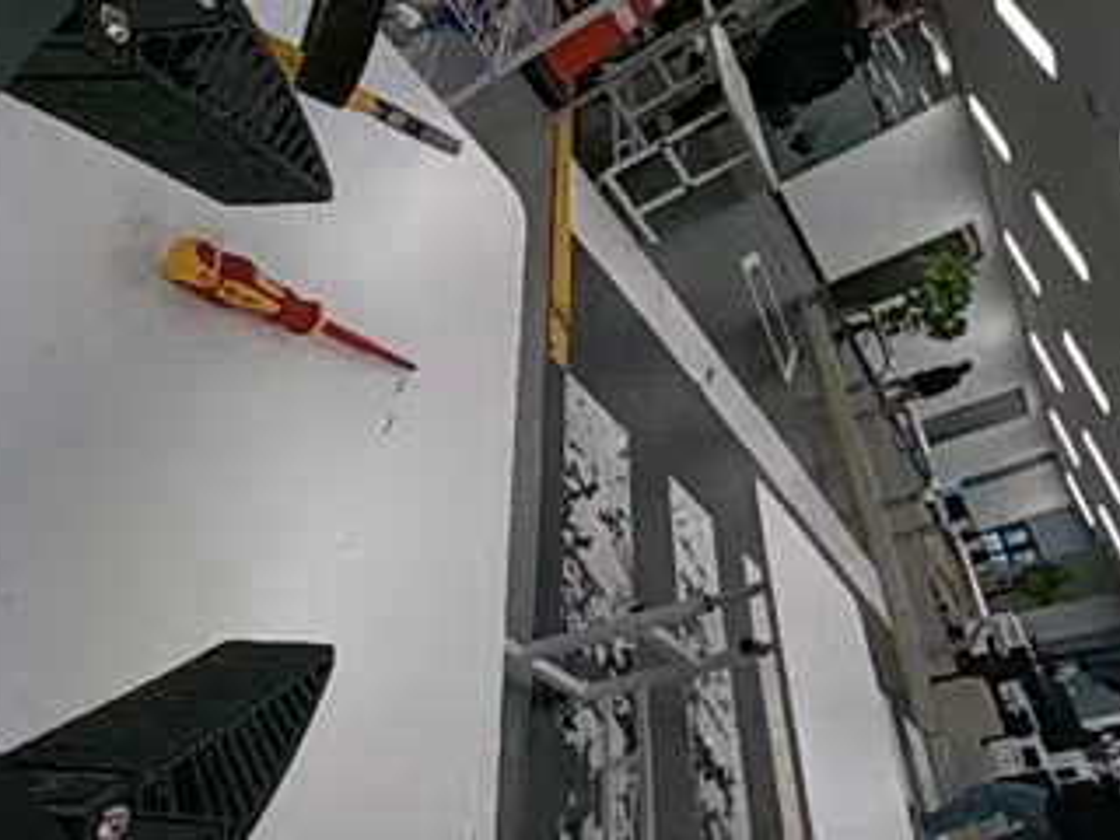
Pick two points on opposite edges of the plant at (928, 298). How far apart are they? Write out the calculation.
Actual span ≈ 85.2 cm
Edges: (923, 329), (936, 253)
Span in the image = √((936 − 923)² + (329 − 253)²) = 77 px
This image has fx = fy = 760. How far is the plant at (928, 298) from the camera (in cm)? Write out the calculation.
Distance from the camera = focal length × actual span ÷ span in the image = 760 × 85.2 ÷ 77 = 840.9 cm
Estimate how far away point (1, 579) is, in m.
0.301
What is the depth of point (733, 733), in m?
2.722
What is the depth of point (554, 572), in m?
2.086
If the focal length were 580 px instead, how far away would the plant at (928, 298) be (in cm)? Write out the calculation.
Distance from the camera = focal length × actual span ÷ span in the image = 580 × 85.2 ÷ 77 = 641.8 cm
